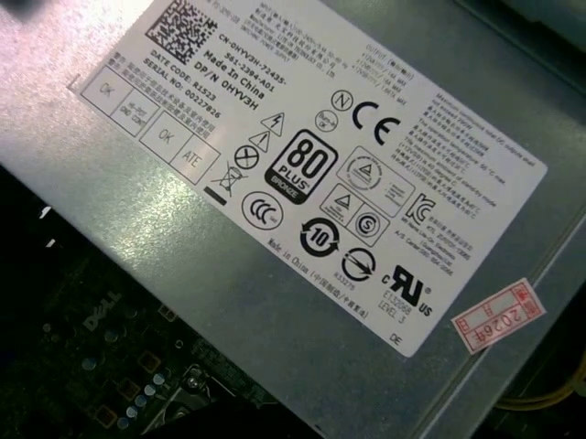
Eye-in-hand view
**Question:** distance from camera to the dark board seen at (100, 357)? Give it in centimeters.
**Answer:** 20.2

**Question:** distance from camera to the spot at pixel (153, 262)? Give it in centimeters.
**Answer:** 6.5

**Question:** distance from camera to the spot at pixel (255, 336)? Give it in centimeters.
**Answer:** 6.4

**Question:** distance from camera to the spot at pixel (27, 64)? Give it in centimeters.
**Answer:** 6.9

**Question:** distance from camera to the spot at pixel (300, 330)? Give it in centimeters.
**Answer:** 6.4

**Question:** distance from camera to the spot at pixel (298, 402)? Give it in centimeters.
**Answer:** 6.3

